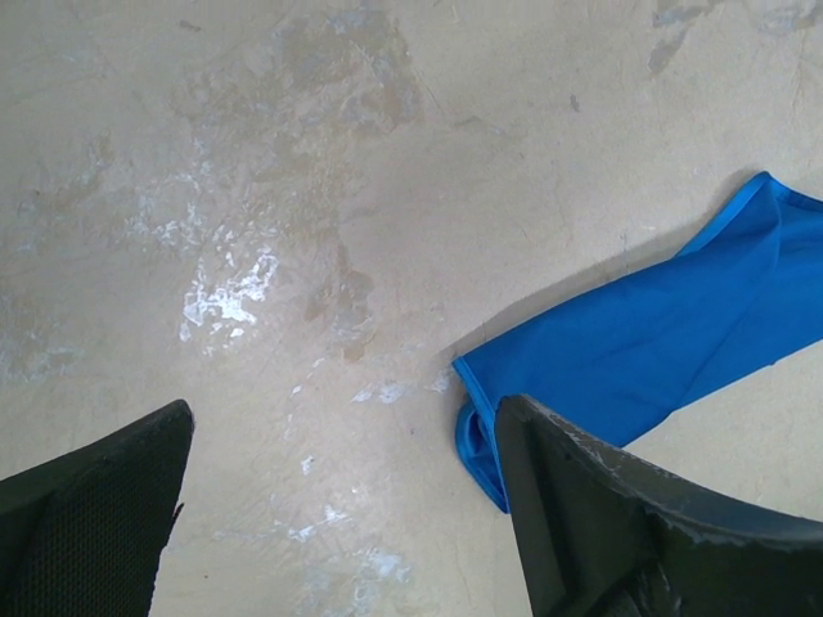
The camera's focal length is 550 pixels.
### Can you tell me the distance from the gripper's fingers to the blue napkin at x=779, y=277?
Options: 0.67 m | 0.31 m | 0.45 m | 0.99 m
0.31 m

